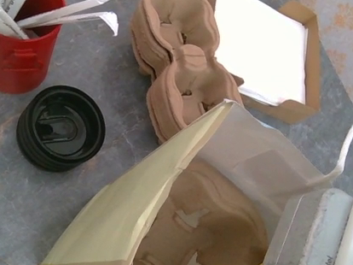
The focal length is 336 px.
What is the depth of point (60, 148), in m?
0.37
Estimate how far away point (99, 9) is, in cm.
50.1
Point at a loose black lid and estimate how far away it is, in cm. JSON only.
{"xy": [60, 127], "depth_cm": 37.7}
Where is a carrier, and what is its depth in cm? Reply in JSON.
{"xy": [203, 224], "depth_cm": 25.3}
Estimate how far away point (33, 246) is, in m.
0.37
